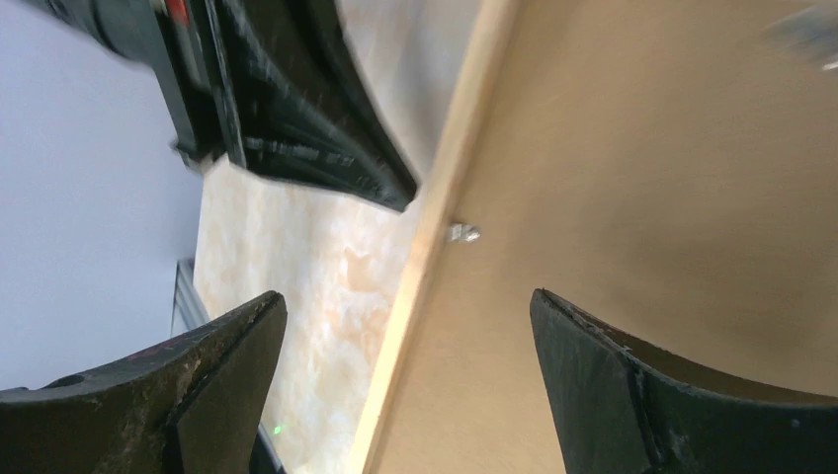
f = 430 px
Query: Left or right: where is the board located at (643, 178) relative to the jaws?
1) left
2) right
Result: 2
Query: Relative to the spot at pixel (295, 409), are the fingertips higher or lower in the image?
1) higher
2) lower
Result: 1
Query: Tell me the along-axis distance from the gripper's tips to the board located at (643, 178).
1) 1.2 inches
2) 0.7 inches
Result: 1
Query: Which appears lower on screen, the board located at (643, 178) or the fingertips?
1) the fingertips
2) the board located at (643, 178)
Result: 1
